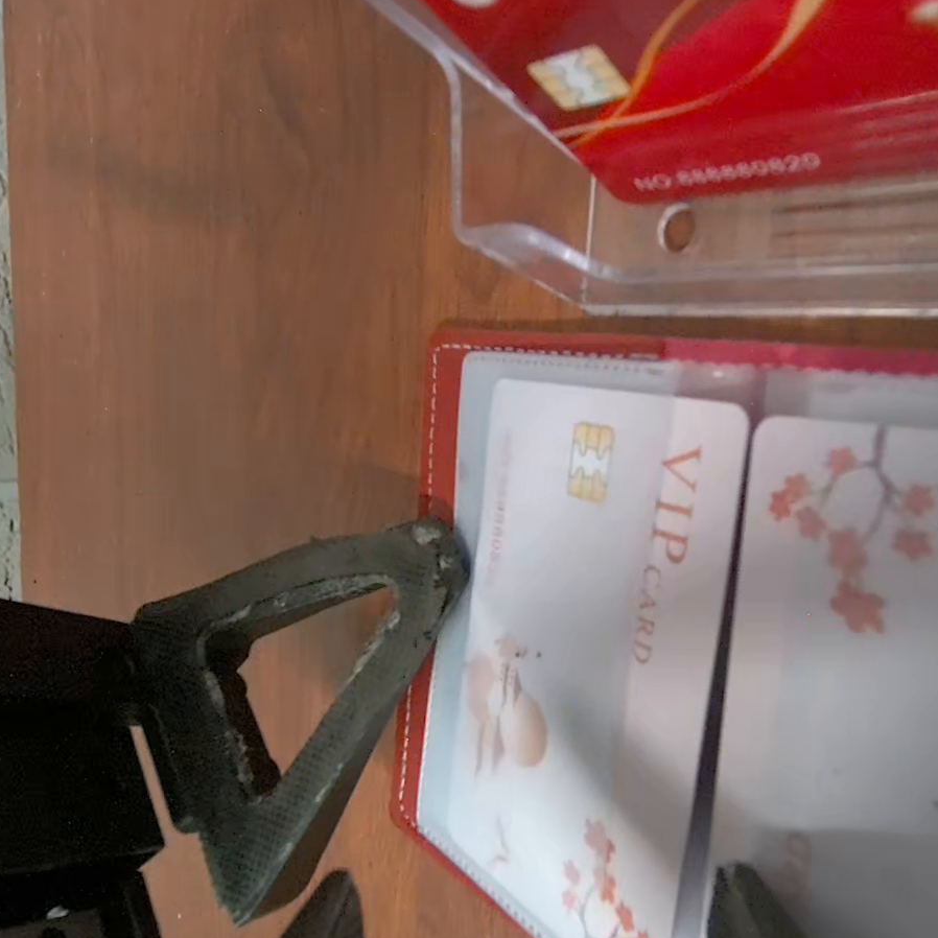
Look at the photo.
What is the longest measurement of the white VIP card located at [615, 473]? about 9.2 cm
From this vantage point, how far off is the red VIP card located at [769, 42]? about 7.3 cm
